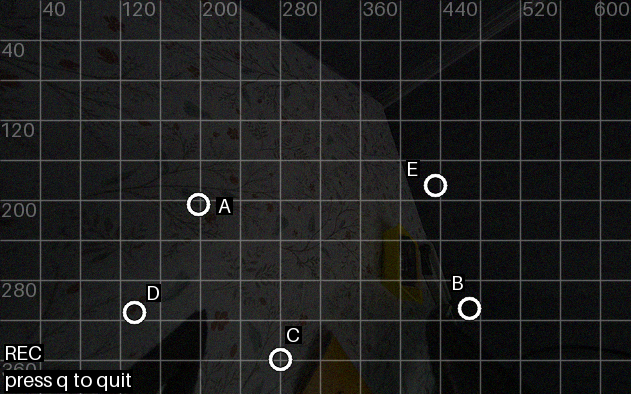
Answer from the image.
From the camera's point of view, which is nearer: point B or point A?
Point A

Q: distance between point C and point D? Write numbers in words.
Fifteen centimetres

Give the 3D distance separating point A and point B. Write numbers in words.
Seventy-nine centimetres

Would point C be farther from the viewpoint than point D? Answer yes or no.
Yes

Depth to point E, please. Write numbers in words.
Seventy-one centimetres

